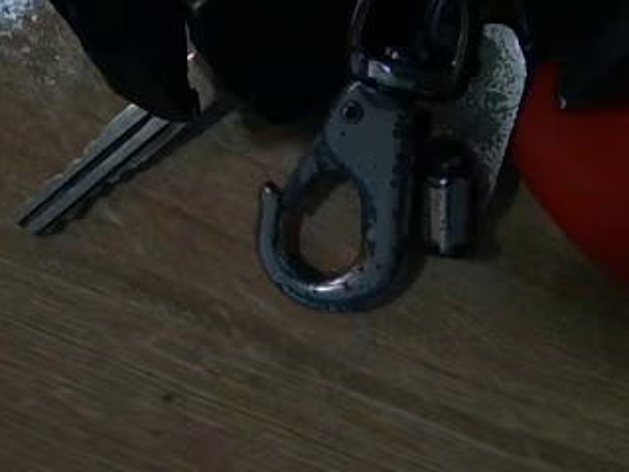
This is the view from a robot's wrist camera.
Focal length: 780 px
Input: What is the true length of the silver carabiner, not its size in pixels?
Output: 0.034 m.
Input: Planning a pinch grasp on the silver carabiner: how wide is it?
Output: 0.024 m.
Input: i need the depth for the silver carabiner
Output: 0.115 m.
